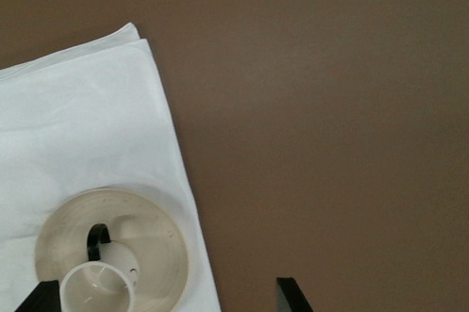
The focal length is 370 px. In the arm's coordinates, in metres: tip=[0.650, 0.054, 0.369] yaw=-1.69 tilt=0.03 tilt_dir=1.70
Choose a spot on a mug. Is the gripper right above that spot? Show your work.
Mug: at (97, 298)
Where the gripper would land: (190, 162)
Gap right in the image ≈ -0.146 m
Gap up in the image ≈ -0.209 m
Image right, in the arm's axes = (cos(yaw), sin(yaw)) = (cos(-1.69), sin(-1.69)) = (-0.119, -0.993)
Image up, in the arm's axes = (-sin(yaw), cos(yaw)) = (0.993, -0.119)
Move = gap right × image right + gap up × image up = -0.146 × (-0.119, -0.993) + (-0.209) × (0.993, -0.119) = (-0.190, 0.170) m
New position = tip + move = (0.650, 0.054) + (-0.190, 0.170) = (0.460, 0.224) m
Length of the move = √((-0.190)² + 0.170²) = 0.255 m
Lined up (within 0.02 m)? 0.255 ≥ 0.02, so no
